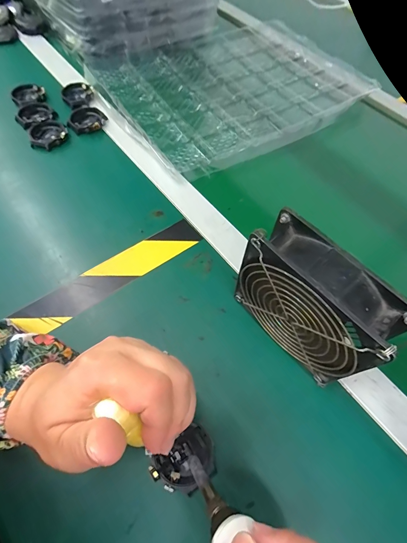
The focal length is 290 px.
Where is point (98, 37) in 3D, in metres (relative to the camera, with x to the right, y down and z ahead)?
(-0.190, -0.425, 0.528)

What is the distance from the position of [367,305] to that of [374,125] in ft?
1.71

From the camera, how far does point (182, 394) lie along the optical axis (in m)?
0.16

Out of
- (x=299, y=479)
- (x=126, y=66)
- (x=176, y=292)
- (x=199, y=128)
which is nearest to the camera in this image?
(x=299, y=479)

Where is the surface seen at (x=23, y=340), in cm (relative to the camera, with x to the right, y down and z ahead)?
(-13.1, 5.1, 21.3)

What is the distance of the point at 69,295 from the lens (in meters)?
0.30

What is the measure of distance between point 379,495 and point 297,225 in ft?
0.77

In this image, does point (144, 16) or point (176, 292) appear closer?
point (176, 292)

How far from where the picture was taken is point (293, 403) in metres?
0.27

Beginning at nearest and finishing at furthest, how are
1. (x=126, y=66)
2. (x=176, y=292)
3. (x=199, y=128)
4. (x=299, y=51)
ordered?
(x=176, y=292) < (x=199, y=128) < (x=126, y=66) < (x=299, y=51)

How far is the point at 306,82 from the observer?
1.881 feet

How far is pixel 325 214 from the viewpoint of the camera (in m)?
0.66

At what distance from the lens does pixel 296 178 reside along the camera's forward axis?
24.55 inches

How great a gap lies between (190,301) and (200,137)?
0.911ft

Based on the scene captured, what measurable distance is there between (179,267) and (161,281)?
0.090 feet

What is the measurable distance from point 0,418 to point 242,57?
72.3 centimetres

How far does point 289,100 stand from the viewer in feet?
1.68

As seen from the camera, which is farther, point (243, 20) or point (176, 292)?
point (243, 20)

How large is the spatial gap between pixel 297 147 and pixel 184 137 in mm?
250

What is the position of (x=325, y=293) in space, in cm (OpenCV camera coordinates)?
(7.8, 1.4, 18.7)

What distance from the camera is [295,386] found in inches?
10.72

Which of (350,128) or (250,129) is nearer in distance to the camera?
(250,129)

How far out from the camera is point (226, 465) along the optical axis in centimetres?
25.6
